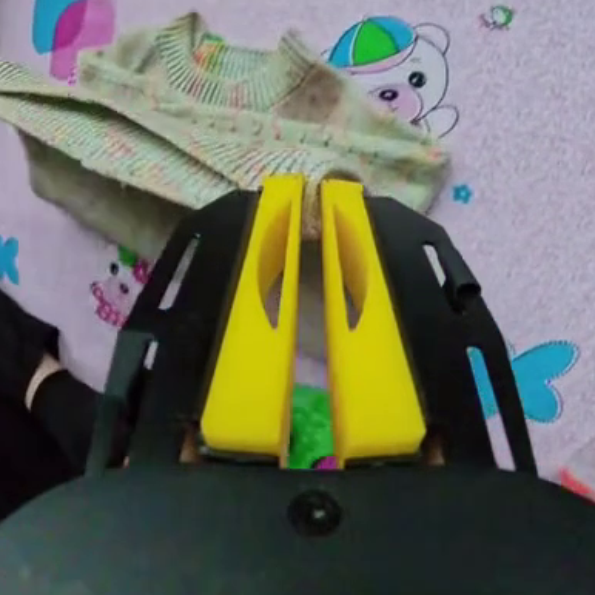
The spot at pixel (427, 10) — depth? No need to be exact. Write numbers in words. twenty-four centimetres
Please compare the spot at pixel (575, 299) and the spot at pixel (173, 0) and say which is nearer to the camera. the spot at pixel (575, 299)
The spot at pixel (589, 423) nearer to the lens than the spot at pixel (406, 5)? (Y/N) N
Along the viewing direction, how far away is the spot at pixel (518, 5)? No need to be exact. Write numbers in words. twenty-two centimetres
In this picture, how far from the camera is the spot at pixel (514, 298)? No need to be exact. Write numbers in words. twenty-eight centimetres
